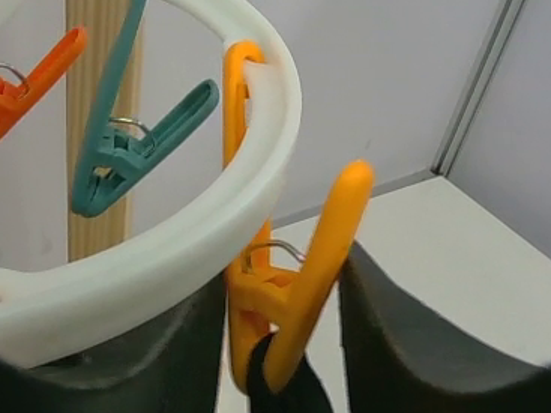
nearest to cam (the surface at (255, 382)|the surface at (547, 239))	the surface at (255, 382)
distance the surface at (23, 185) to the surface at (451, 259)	580mm
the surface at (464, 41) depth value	883mm
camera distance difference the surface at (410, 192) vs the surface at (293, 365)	837mm
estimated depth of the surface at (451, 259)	852mm
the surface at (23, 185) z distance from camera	576mm
